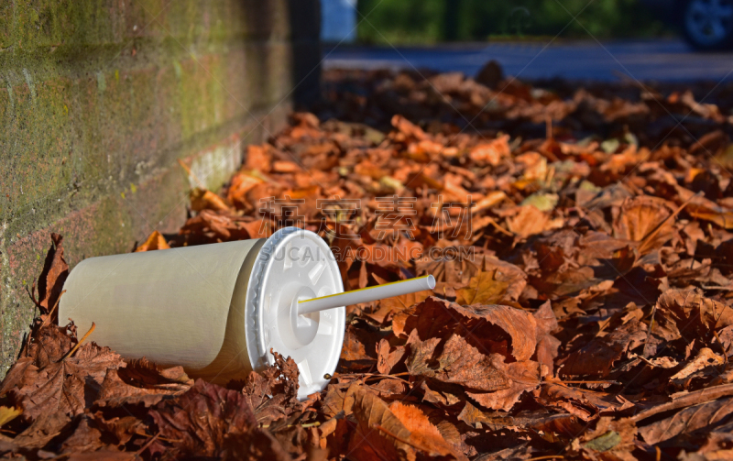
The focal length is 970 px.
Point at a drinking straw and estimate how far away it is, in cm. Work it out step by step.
Pixel: (366, 295)
Edges: (298, 308), (433, 280)
Apparent size = √((433 - 298)² + (308 - 280)²) = 138 px
True size ≈ 7.1 cm
Depth = focal length · true size / apparent size = 970 · 7.1 / 138 = 49.9 cm
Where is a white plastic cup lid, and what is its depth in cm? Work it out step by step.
Pixel: (278, 306)
Edges: (287, 227), (303, 398)
Apparent size = √((303 - 287)² + (398 - 227)²) = 172 px
True size ≈ 9.0 cm
Depth = focal length · true size / apparent size = 970 · 9.0 / 172 = 50.8 cm
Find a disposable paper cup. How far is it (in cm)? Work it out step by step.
Pixel: (215, 307)
Edges: (61, 301), (344, 310)
Apparent size = √((344 - 61)² + (310 - 301)²) = 283 px
True size ≈ 14.7 cm
Depth = focal length · true size / apparent size = 970 · 14.7 / 283 = 50.4 cm
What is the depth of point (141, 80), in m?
0.638
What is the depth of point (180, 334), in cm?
49.8
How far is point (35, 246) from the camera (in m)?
0.503
